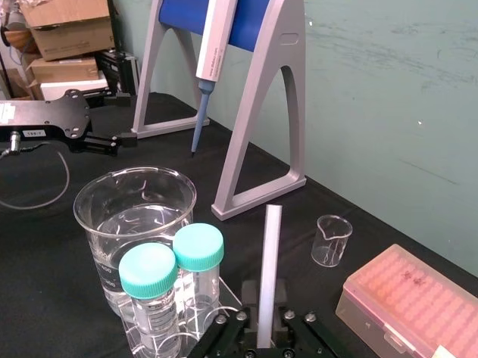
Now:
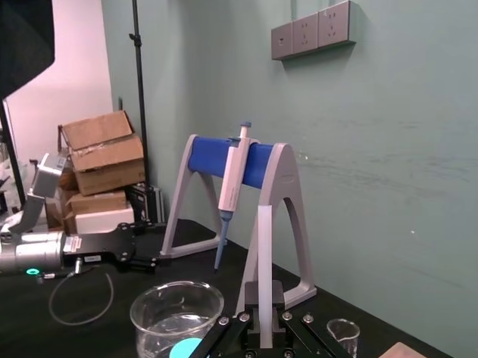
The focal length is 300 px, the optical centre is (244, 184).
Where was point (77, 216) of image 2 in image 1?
[42, 85]
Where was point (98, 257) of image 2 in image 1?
[42, 132]
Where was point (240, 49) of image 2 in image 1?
out of view
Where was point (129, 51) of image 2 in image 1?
out of view
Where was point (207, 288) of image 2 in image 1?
[176, 177]
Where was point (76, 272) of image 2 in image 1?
[13, 149]
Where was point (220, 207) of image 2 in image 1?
[198, 75]
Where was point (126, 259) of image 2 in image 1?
[76, 135]
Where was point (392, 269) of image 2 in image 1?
[386, 162]
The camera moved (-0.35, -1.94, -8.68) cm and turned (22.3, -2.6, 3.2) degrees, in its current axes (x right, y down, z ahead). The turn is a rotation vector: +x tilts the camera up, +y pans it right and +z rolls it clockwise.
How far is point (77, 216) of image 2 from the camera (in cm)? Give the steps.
In image 1: (42, 85)
Lens distortion: small
Without the rotation = (42, 85) rotated by (-22.3, 2.6, -3.2) degrees = (67, 216)
Parallax in x = 67 - 77 = -10 px
Pixels from centre = 67 - 244 = -177 px
Depth = (focal length * move right - pixels from centre * move ahead) / parallax = (300 * (-0.35) - (-177) * (-8.68)) / (-10) = (-105 - 1536.36) / (-10) = -1641.36 / (-10) = 164.1 cm
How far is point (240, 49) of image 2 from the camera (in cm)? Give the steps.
In image 1: out of view, so can't triangulate
Depth ~ 103.9 cm
